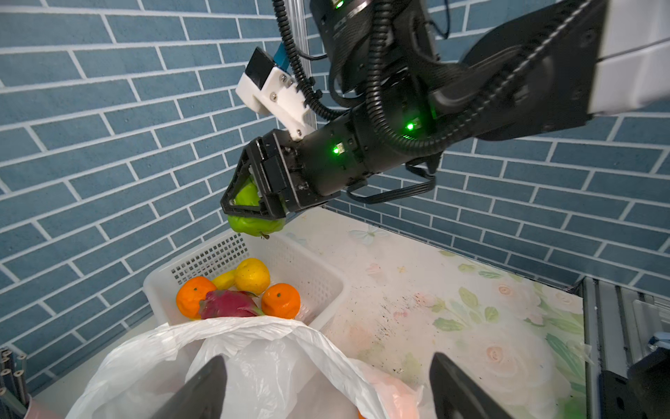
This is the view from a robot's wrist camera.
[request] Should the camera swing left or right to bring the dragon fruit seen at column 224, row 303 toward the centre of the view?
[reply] Left.
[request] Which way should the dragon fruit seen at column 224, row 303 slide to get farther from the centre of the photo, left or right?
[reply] Left.
